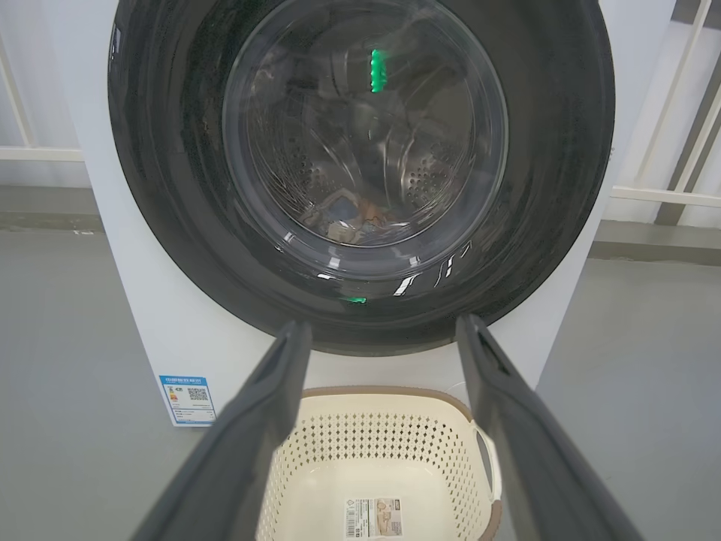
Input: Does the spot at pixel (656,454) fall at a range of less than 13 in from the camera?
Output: no
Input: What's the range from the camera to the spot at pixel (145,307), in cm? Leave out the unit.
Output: 47.0
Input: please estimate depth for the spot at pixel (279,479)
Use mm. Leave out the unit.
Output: 493
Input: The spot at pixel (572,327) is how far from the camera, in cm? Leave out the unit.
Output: 86.7
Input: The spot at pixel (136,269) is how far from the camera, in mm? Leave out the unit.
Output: 442
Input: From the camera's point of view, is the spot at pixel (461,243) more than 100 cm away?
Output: no
